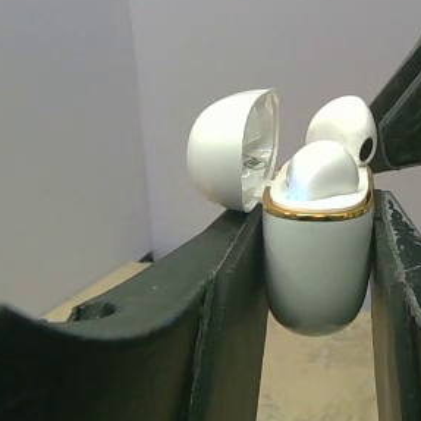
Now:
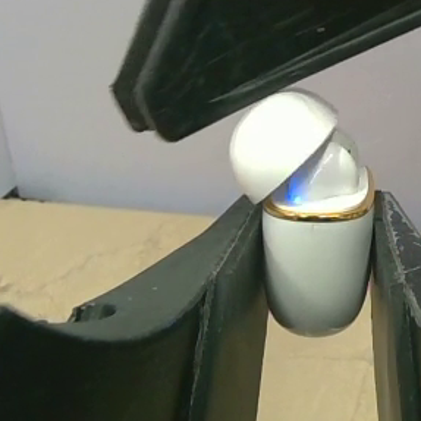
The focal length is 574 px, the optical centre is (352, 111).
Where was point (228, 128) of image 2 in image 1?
hidden
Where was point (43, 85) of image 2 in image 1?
[185, 160]
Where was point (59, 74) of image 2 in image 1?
hidden
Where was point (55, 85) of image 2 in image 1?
hidden
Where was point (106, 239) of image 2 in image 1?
hidden
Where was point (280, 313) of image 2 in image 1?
on the gripper
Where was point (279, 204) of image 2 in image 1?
moved
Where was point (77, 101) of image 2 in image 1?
hidden
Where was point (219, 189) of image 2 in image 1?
hidden
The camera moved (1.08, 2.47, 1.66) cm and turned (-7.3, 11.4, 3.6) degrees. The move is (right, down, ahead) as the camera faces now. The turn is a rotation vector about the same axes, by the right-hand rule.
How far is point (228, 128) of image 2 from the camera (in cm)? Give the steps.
In image 1: hidden, so can't triangulate
Estimated depth ≈ 77.3 cm
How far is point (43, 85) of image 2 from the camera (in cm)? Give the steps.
In image 1: (185, 160)
Lens distortion: small
With the camera's turn undone = (185, 160) rotated by (7.3, -11.4, -3.6) degrees = (54, 103)
Shift in y = 103 − 85 = 18 px
Pixels from centre = 103 − 111 = -8 px
Depth = (focal length × move down − pixels from centre × move ahead) ÷ shift = (574 × 2.47 − (-8) × 1.66) ÷ 18 = (1417.78 − (-13.28)) ÷ 18 = 1431.06 ÷ 18 = 79.5 cm
